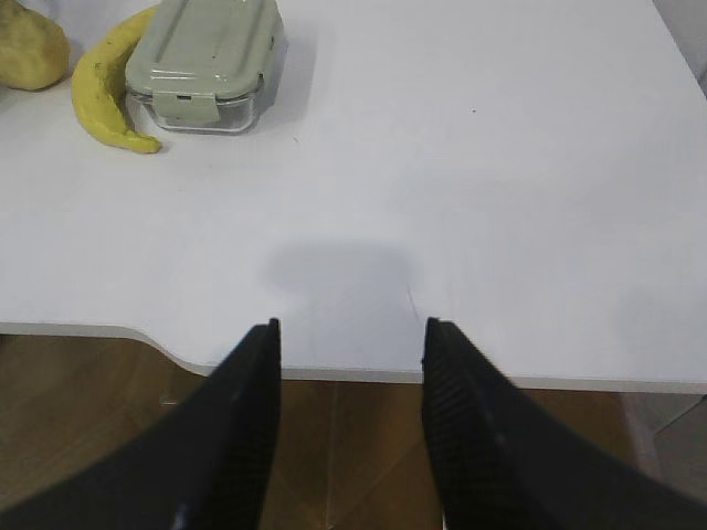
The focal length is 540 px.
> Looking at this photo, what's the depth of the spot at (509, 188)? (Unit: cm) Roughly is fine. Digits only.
42
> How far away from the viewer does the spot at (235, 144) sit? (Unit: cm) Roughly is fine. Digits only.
44
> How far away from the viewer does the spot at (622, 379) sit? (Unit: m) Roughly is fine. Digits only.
0.33
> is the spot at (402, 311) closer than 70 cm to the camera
yes
